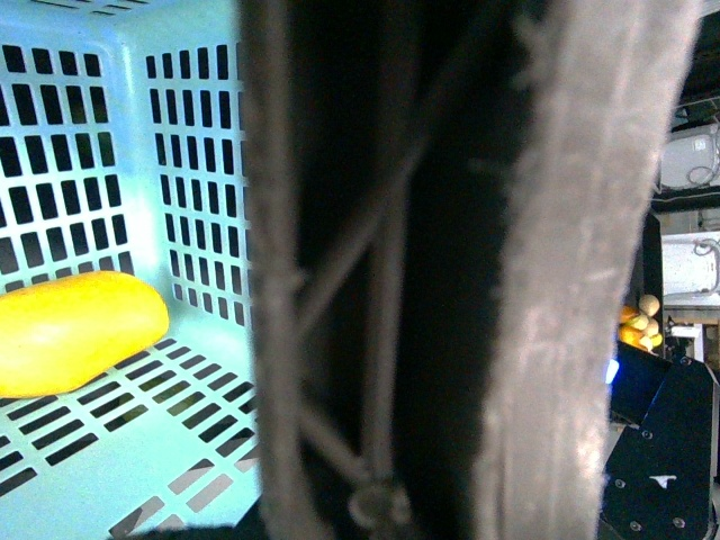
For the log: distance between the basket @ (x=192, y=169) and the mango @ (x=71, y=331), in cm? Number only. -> 12
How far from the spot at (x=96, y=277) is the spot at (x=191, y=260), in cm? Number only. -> 6
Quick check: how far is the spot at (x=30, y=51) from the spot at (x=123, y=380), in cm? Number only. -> 20
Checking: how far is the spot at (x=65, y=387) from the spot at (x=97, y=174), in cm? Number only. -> 13
